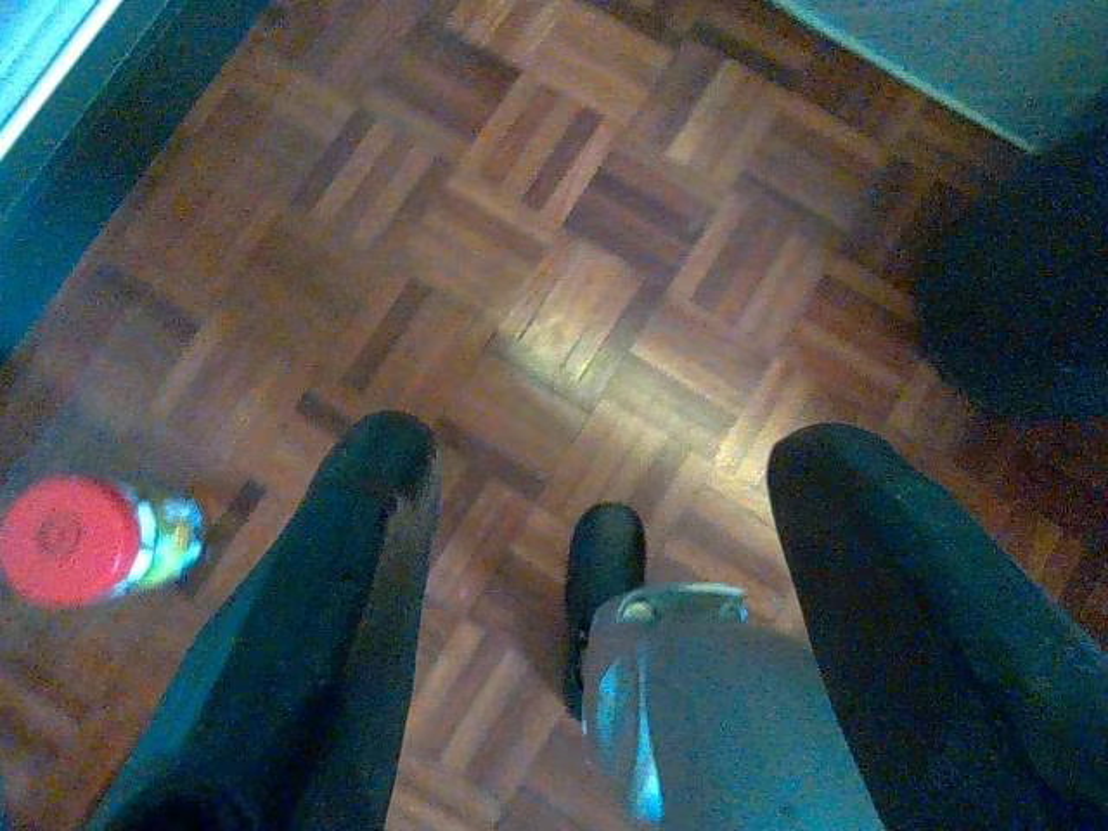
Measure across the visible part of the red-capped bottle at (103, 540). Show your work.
Actual size ≈ 9.2 cm
Opposite edges: (103, 482), (103, 598)
Size in pixels = 598 − 482 = 116 px
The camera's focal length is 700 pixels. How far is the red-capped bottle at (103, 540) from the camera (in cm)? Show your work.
Distance from the camera = focal length × actual size ÷ size in pixels = 700 × 9.2 ÷ 116 = 55.5 cm
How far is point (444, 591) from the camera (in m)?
0.642
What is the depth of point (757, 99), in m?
0.714
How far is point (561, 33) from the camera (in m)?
0.721
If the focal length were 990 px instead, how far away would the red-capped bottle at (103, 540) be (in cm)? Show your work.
Distance from the camera = focal length × actual size ÷ size in pixels = 990 × 9.2 ÷ 116 = 78.5 cm
